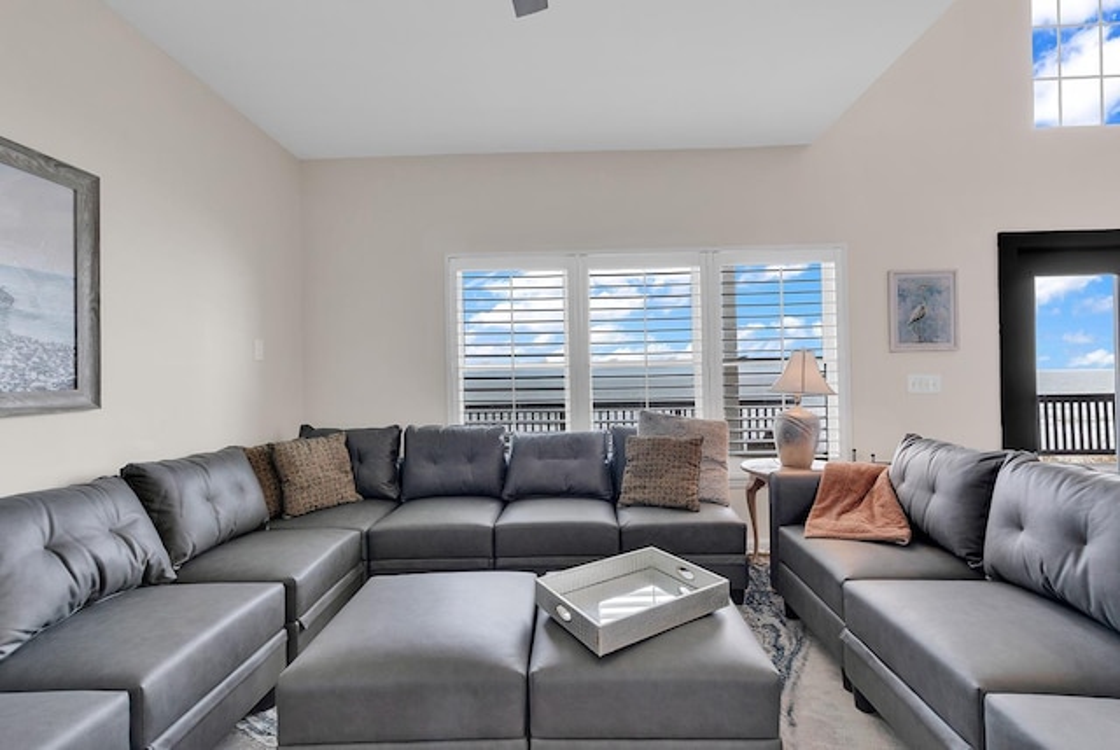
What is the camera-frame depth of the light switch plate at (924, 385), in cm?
365.6
